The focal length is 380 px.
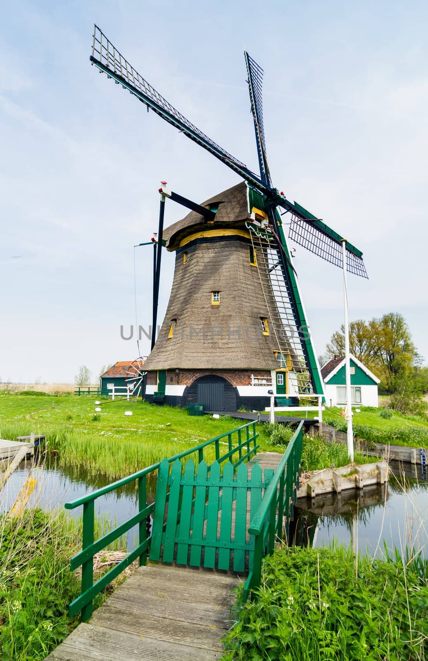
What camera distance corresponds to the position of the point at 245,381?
17.9 m

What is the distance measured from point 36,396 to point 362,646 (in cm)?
3359

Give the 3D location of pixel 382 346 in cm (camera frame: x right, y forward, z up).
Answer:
(1716, 3812, -166)

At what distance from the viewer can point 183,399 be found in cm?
1859

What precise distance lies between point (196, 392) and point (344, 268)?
10052 millimetres

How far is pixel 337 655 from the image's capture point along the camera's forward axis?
89.5 inches

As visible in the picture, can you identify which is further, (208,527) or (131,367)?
(131,367)

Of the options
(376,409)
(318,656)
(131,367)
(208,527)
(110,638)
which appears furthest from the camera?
(131,367)

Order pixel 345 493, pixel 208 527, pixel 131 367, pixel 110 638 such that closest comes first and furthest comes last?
pixel 110 638 → pixel 208 527 → pixel 345 493 → pixel 131 367

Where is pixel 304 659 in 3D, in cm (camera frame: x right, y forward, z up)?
(52, 215, -189)

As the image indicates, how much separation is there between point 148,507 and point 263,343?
50.2 feet

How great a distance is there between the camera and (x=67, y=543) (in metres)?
4.89

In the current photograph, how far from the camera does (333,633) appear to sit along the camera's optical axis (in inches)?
87.9

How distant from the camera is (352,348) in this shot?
3894 centimetres

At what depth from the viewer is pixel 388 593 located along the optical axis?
2.79 m

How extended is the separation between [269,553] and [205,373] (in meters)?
15.1

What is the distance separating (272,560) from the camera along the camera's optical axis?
2980 mm

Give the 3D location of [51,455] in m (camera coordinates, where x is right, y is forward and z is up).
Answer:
(-5.23, 12.04, -4.03)

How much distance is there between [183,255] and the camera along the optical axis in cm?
2145

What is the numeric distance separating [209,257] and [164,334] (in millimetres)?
4861

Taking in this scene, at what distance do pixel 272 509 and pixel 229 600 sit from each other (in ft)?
2.58

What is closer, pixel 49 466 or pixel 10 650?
pixel 10 650

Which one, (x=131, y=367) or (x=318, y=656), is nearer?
(x=318, y=656)
